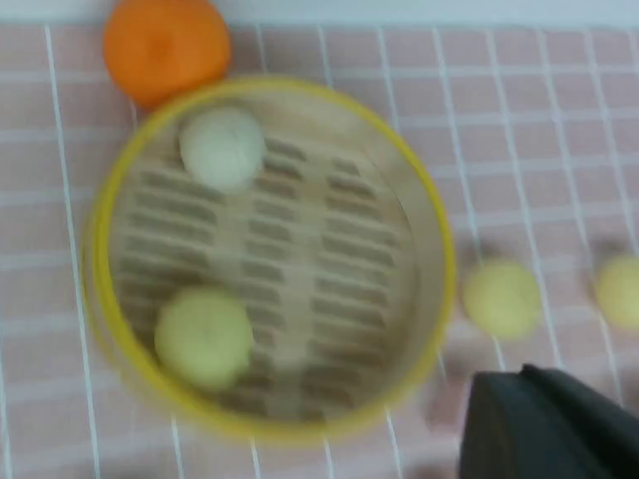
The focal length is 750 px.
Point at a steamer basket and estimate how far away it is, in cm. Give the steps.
Position in the image: (326, 243)
Edge pixels: (104, 187), (444, 335)
Apparent size = √((444 - 104)² + (335 - 187)²) = 371 px
Physical size ≈ 21.2 cm
Distance = focal length × physical size / apparent size = 750 × 21.2 / 371 = 42.9 cm
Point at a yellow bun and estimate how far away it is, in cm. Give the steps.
Position in the image: (203, 335)
Edge pixels: (195, 387), (213, 288)
Apparent size = √((213 - 195)² + (387 - 288)²) = 101 px
Physical size ≈ 5.4 cm
Distance = focal length × physical size / apparent size = 750 × 5.4 / 101 = 40.1 cm
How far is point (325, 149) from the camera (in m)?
0.474
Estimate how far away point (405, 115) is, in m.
0.583
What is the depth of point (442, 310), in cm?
44.2
